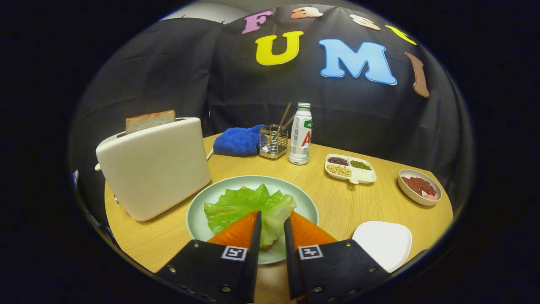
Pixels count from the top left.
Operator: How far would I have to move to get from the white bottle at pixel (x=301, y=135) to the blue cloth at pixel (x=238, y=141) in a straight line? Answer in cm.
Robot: about 20.7 cm
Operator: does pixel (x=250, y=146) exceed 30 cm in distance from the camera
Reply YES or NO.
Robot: YES
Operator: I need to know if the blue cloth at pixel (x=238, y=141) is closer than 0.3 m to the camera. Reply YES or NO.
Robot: NO
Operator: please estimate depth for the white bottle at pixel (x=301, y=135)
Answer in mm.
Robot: about 373 mm
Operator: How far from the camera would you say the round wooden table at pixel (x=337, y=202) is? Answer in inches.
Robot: about 9.6 in
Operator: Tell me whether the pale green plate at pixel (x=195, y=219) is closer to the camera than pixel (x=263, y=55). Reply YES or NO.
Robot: YES
